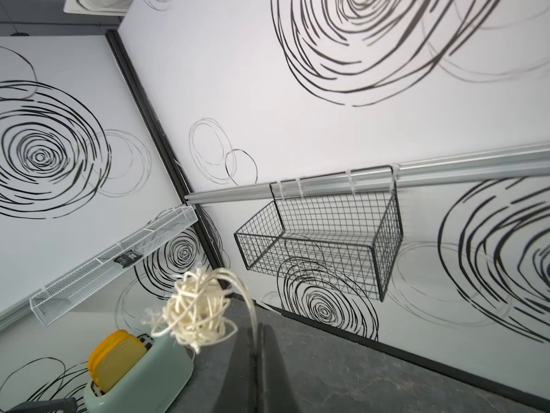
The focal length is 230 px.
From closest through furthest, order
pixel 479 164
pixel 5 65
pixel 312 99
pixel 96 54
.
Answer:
pixel 479 164 < pixel 312 99 < pixel 5 65 < pixel 96 54

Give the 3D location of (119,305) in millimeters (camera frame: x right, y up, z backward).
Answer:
(-480, -282, -665)

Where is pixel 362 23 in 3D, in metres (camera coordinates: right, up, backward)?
(0.128, 0.256, -0.358)

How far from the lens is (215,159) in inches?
27.09

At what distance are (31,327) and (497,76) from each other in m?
1.00

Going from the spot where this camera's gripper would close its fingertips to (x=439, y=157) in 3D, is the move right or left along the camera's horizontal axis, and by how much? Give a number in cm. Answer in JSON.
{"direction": "right", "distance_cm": 25.5}

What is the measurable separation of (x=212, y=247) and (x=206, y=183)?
261 mm

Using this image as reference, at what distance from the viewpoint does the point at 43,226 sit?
53.3 centimetres

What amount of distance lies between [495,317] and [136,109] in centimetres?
101.4

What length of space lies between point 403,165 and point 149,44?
702 millimetres

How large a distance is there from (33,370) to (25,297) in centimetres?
17.3

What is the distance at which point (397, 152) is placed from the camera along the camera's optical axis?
0.41 metres

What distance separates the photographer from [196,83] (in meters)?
0.59

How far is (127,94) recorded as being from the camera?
2.289 ft

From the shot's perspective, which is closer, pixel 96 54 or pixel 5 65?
pixel 5 65

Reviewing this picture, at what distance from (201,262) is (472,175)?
82.5cm

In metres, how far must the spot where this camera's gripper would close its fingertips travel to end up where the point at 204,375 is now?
0.71

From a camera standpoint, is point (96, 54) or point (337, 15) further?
point (96, 54)

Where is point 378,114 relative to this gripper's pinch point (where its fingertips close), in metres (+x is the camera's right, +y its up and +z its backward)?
(0.178, 0.194, -0.307)

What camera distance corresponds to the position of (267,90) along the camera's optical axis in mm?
490

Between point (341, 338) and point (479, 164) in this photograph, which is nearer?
point (479, 164)

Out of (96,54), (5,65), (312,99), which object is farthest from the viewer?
(96,54)

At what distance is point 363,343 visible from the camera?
2.070 feet

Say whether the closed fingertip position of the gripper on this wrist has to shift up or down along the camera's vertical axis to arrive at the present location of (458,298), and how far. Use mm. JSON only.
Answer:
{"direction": "down", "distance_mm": 113}

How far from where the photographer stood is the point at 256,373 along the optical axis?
0.08m

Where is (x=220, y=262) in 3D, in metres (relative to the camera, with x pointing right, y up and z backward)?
(-0.231, -0.213, -0.936)

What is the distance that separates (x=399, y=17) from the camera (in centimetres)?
33.4
